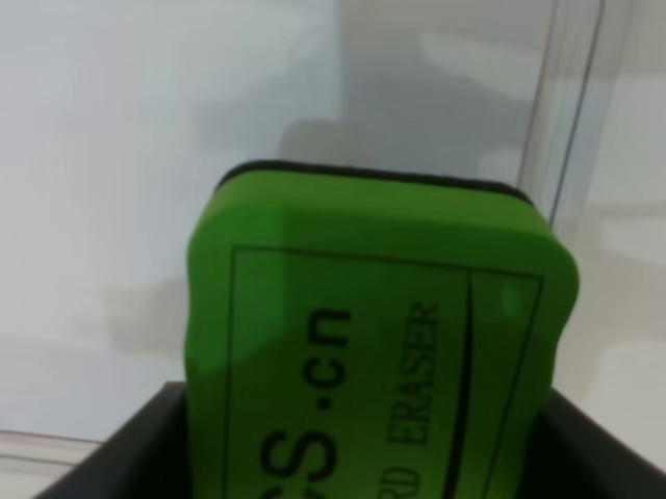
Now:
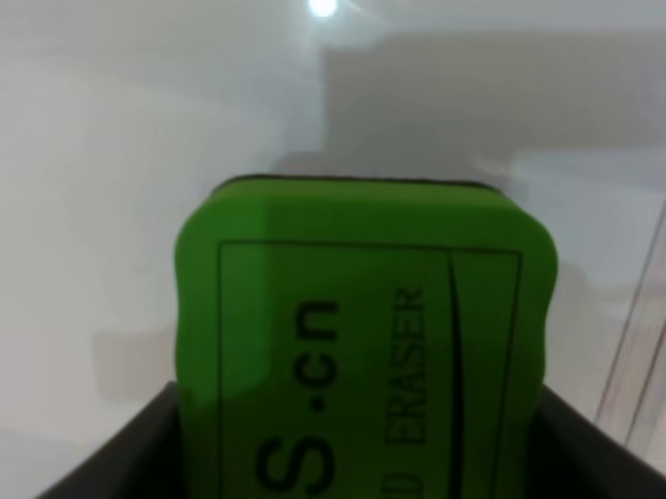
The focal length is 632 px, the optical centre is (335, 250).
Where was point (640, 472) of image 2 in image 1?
on the gripper
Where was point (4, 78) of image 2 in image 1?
out of view
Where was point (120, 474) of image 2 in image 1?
on the gripper
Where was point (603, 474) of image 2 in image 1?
on the gripper
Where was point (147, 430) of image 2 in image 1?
on the gripper
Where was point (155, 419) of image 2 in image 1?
on the gripper
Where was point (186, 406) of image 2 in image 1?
on the gripper
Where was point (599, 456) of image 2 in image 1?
on the gripper
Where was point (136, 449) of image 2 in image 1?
on the gripper
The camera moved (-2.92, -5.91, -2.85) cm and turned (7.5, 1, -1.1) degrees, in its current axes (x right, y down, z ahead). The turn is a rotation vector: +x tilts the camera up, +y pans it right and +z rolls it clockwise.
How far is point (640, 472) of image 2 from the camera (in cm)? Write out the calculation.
Match in image 1: it moves with the camera, so can't triangulate
Depth ≈ 8.3 cm
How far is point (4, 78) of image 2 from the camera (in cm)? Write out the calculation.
Match in image 1: out of view, so can't triangulate
Depth ≈ 13.2 cm
